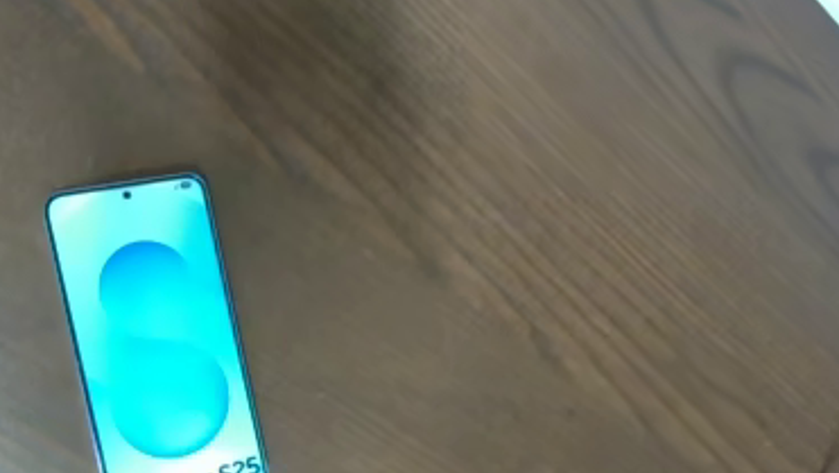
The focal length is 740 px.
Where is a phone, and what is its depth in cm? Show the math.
Position in the image: (134, 234)
Edges: (79, 365), (236, 331)
Size in the image = sqrt((236 - 79)^2 + (365 - 331)^2) = 161 px
Physical size ≈ 6.7 cm
Depth = focal length * physical size / size in the image = 740 * 6.7 / 161 = 30.8 cm
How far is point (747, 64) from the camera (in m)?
0.493
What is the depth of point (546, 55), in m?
0.421
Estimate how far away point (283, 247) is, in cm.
34.9
